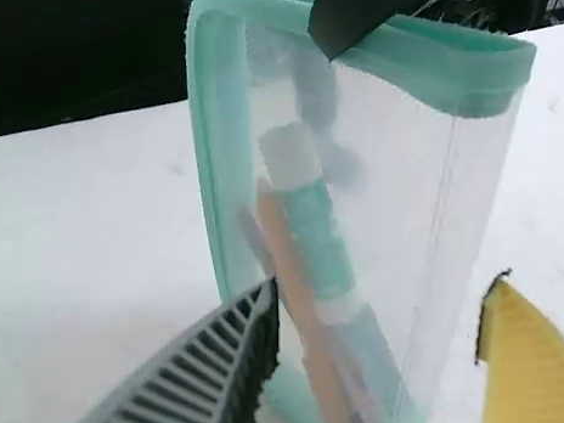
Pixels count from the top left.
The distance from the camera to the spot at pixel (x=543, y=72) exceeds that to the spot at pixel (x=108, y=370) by 27.6cm.
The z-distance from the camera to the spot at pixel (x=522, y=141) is 48.0cm.
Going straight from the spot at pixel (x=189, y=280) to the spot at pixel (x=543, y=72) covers 45.9cm.
